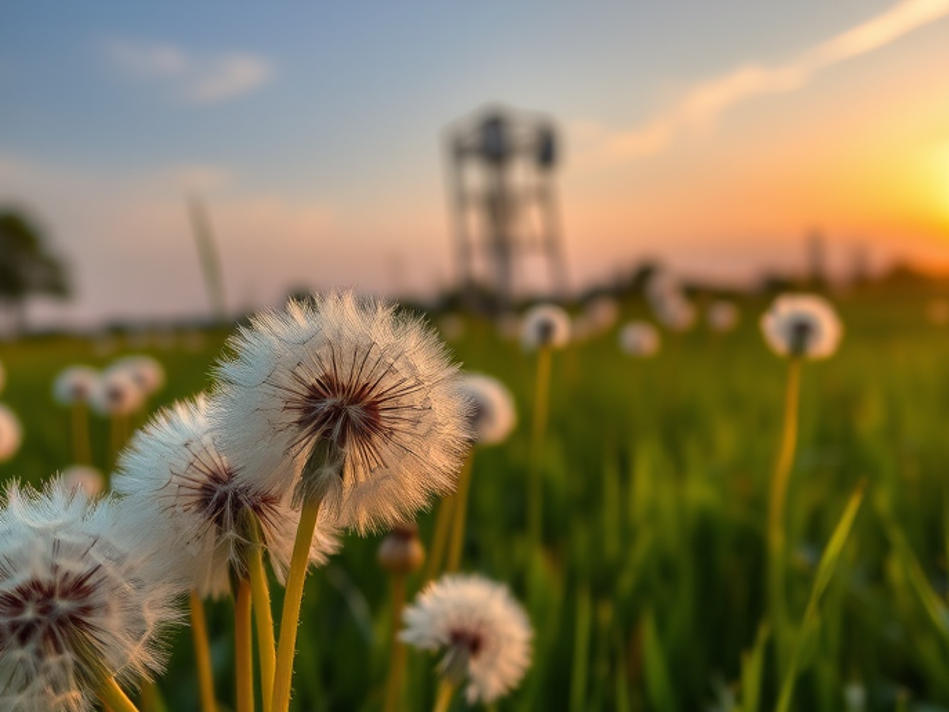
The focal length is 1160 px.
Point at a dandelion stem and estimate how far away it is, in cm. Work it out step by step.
Location: (778, 510)
Opposite edges: (778, 658), (792, 357)
Span in pixels = sqrt((792 - 778)**2 + (658 - 357)**2) = 301 px
True span ~ 17.0 cm
Depth = focal length * true span / span in pixels = 1160 * 17.0 / 301 = 65.5 cm
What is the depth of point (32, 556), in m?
0.302
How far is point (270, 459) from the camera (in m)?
0.298
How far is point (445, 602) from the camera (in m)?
0.441
